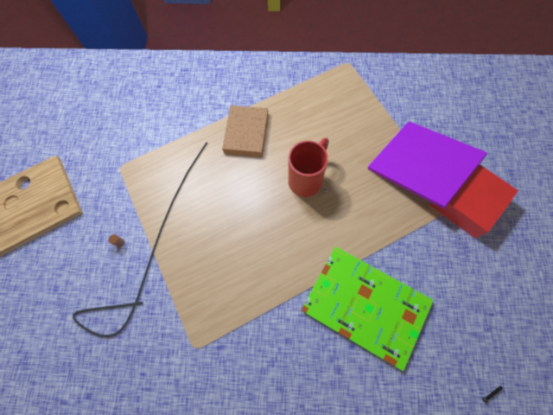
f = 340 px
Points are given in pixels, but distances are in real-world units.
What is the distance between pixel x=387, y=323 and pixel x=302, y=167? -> Roughly 13.0 inches.
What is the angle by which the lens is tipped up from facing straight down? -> Roughly 19 degrees.
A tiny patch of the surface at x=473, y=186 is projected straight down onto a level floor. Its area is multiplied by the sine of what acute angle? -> Roughly 90 degrees.
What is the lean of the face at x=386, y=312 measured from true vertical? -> Roughly 90 degrees.
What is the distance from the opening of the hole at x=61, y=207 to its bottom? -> Roughly 0.4 inches.
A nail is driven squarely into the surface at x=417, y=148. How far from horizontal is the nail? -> Roughly 72 degrees.
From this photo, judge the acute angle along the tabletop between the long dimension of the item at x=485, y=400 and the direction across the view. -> Roughly 32 degrees.
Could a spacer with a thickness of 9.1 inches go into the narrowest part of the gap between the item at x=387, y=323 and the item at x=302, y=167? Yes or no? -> No.
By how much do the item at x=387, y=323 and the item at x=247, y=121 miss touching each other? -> Roughly 9.3 inches.
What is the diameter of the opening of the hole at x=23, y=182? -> Roughly 1.2 inches.
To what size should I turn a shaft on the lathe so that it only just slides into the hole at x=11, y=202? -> Roughly 1.2 inches.
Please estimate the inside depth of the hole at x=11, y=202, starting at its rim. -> Roughly 0.2 inches.
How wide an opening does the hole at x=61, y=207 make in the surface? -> Roughly 1.1 inches.
